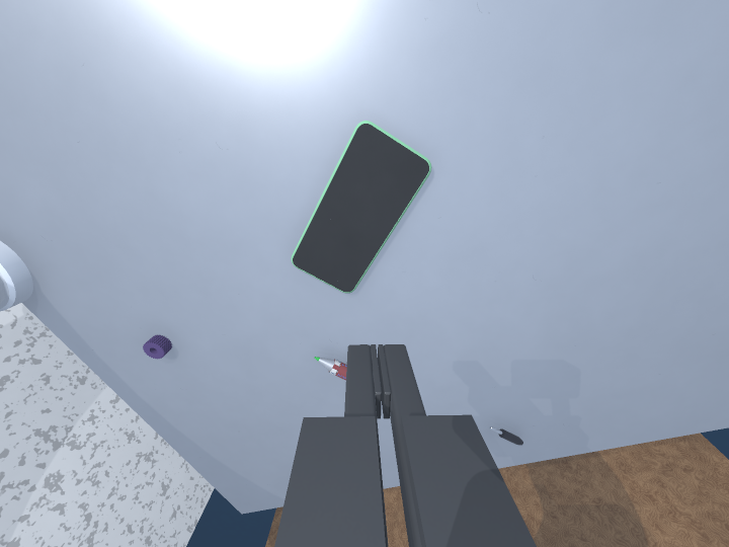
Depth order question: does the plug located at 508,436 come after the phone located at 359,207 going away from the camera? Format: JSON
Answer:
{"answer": true}
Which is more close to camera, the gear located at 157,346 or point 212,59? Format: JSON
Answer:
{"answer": "point 212,59"}
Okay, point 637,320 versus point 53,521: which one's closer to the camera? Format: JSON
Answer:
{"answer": "point 637,320"}
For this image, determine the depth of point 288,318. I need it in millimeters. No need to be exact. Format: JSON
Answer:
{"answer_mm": 317}
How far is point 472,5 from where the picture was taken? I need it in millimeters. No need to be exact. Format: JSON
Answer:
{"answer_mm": 196}
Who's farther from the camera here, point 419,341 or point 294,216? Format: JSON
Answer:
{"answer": "point 419,341"}
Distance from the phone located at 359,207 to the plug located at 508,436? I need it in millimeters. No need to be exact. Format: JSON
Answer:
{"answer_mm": 343}
